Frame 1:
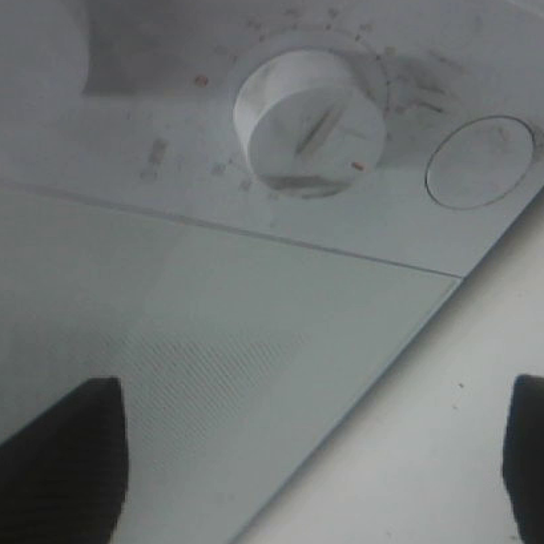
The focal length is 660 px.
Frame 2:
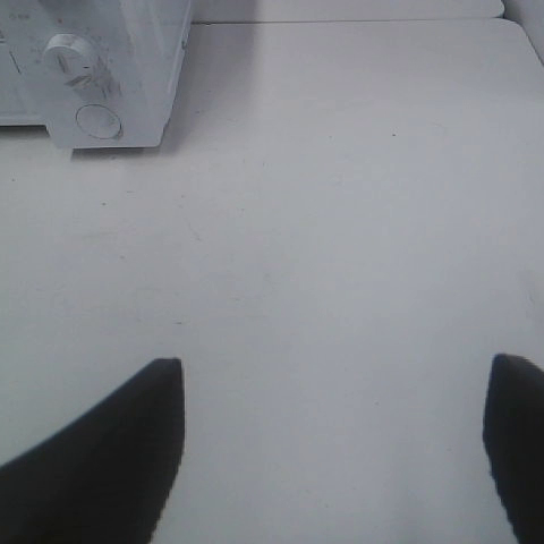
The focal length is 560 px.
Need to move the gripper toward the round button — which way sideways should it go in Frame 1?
right
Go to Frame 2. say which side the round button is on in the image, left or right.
left
